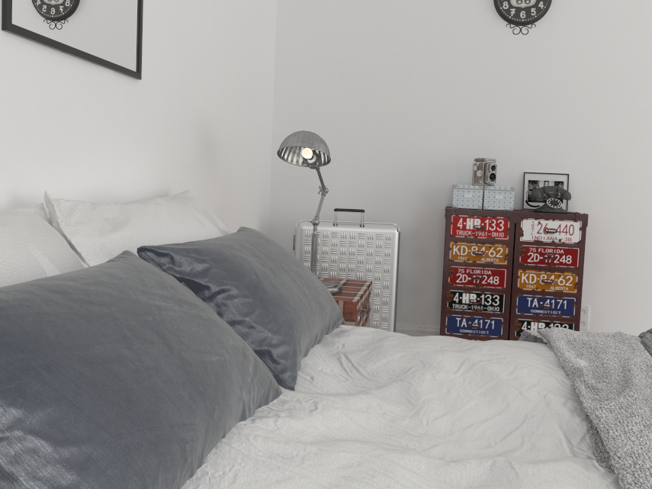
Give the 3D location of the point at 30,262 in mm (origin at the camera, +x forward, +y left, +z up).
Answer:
(1224, 528, -32)

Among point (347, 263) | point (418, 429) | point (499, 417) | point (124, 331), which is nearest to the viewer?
point (124, 331)

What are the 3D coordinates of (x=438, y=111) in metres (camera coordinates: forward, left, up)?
(3.96, -0.66, 0.78)

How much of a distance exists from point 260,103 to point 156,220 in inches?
83.7

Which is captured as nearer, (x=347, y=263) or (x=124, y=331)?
(x=124, y=331)

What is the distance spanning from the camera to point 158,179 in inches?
98.7

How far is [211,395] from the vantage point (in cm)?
110

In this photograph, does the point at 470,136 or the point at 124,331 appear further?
the point at 470,136

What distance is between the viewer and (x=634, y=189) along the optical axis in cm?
381

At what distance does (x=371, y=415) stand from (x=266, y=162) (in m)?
2.74

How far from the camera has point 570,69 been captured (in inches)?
150

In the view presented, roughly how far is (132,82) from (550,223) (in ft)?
7.73

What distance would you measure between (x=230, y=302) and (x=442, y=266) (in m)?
2.56

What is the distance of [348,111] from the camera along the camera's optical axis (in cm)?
404

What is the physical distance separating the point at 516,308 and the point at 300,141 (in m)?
1.69

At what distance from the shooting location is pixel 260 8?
3714 millimetres

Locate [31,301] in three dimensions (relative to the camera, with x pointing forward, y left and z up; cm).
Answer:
(96, 41, -8)

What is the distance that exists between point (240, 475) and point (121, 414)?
23 centimetres

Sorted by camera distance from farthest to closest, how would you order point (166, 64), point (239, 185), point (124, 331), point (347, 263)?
point (347, 263) > point (239, 185) > point (166, 64) > point (124, 331)

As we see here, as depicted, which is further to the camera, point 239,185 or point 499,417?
point 239,185

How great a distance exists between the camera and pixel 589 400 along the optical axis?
1.54 meters

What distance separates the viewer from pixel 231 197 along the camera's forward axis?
3.39m

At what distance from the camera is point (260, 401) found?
1.37 m
